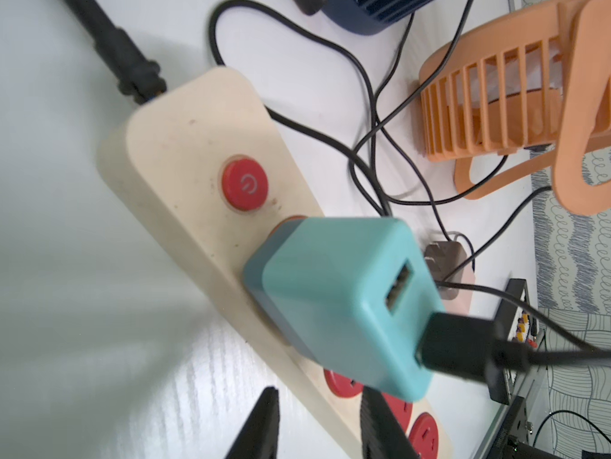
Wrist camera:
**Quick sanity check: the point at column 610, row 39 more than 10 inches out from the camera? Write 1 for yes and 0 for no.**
0

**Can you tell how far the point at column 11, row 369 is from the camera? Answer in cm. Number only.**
8.1

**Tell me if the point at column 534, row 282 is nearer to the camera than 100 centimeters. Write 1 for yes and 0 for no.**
1

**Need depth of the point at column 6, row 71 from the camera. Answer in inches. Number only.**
3.2

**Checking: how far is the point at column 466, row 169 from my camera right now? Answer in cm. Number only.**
27.3

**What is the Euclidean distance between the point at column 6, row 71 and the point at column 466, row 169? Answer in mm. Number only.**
296

